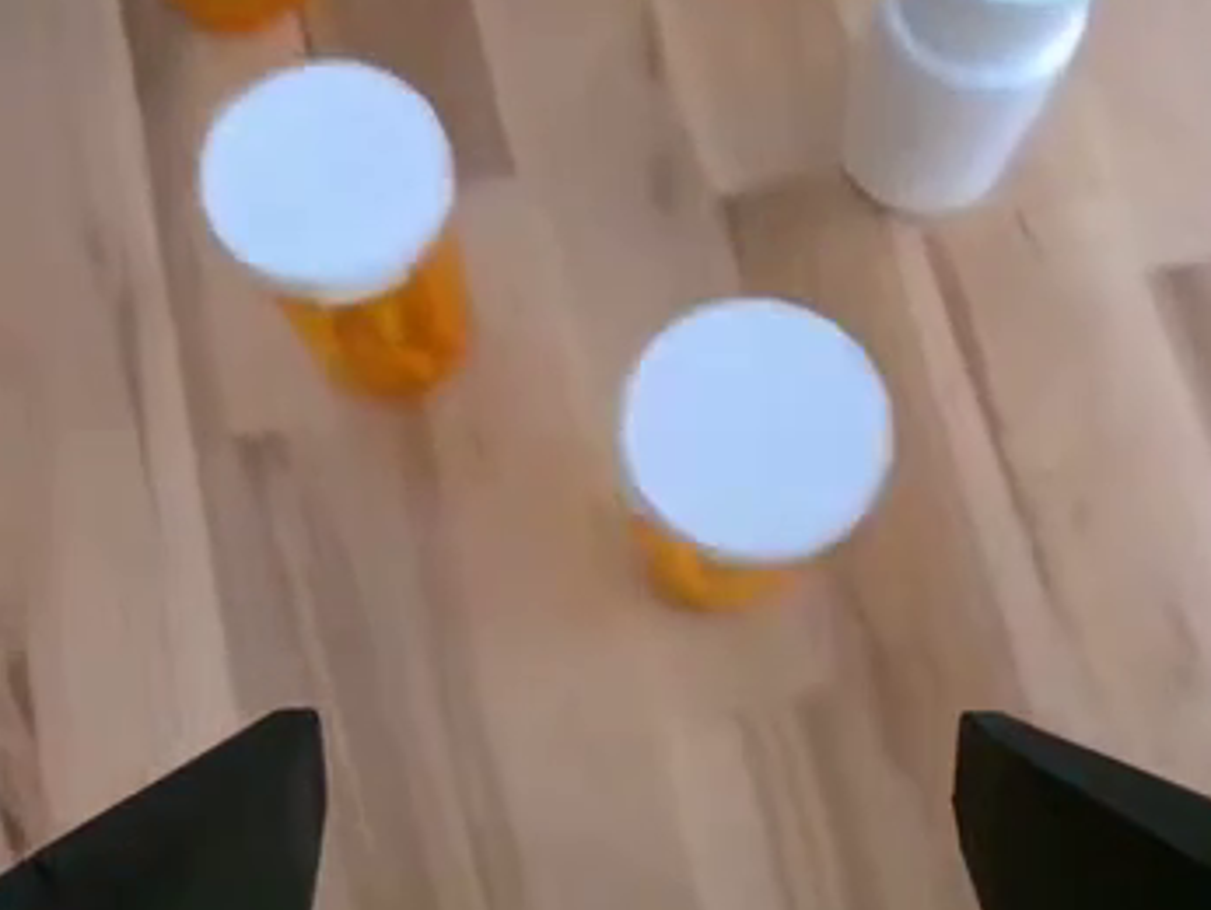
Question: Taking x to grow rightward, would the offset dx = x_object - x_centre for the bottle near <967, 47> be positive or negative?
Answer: Positive

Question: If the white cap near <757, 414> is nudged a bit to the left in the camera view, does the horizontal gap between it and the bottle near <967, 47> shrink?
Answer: No

